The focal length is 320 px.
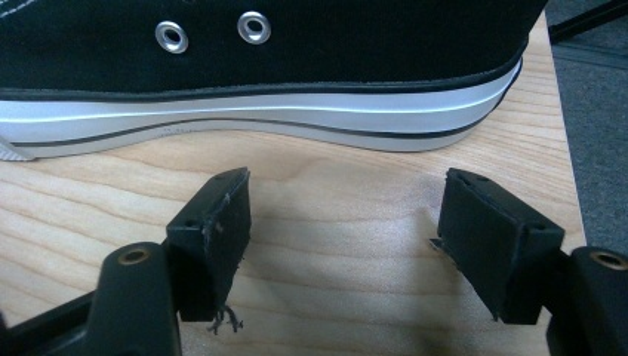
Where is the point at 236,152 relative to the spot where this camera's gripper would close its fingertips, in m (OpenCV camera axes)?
(-0.038, -0.018, 0.010)

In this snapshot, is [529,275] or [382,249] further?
[382,249]

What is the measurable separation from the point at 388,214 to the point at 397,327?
35mm

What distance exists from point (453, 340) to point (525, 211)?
0.150 feet

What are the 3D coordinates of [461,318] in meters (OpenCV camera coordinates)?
(0.043, 0.041, 0.093)

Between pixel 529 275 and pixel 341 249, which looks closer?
pixel 529 275

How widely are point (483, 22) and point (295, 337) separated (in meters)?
0.099

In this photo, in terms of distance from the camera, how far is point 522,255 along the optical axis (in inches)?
2.50

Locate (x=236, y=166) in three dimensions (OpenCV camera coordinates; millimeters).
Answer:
(-28, -4, 120)

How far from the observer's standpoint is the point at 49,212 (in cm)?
11.2

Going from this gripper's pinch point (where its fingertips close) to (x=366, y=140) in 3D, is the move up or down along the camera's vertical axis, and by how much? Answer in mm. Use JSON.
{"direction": "up", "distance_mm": 22}

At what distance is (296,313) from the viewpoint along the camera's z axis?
0.095 meters

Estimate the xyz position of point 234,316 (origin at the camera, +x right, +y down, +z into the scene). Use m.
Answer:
(-0.023, 0.041, 0.095)

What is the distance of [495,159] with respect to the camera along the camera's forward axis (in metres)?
0.118

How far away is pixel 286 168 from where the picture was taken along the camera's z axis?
11.9 centimetres

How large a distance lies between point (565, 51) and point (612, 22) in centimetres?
23.5

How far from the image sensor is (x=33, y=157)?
118 millimetres

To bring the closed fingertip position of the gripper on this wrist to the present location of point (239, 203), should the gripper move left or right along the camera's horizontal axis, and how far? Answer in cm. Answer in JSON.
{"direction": "left", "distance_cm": 2.8}

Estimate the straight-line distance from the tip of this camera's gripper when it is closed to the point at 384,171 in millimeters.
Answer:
21

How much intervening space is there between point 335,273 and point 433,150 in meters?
0.059

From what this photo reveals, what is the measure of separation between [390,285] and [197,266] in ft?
0.195

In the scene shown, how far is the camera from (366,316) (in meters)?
0.094

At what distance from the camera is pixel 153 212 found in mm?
111

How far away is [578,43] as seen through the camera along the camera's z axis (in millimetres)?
1027
